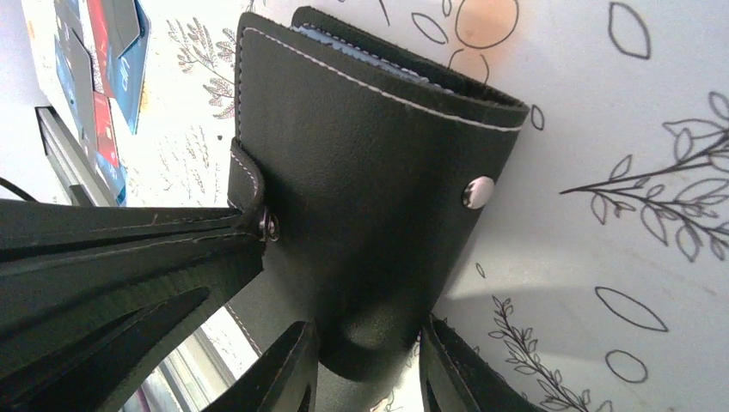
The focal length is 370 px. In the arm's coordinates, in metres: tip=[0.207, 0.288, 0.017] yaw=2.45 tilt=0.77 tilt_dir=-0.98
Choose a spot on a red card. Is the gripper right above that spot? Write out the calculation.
Red card: pixel (102, 111)
Spot straight below the gripper: (373, 340)
Error right in the image: about -0.287 m
Error up in the image: about 0.065 m
Image right, in the arm's axes = (cos(yaw), sin(yaw)) = (cos(2.45), sin(2.45)) = (-0.770, 0.638)
Image up, in the arm's axes = (-sin(yaw), cos(yaw)) = (-0.638, -0.770)
Move = error right * image right + error up * image up = -0.287 * (-0.770, 0.638) + 0.065 * (-0.638, -0.770) = (0.180, -0.233) m
Target = tip + move = (0.207, 0.288) + (0.180, -0.233) = (0.387, 0.055) m
Distance to move = sqrt(0.180^2 + (-0.233)^2) = 0.294 m
Lined up (within 0.02 m)? 0.294 >= 0.02, so no
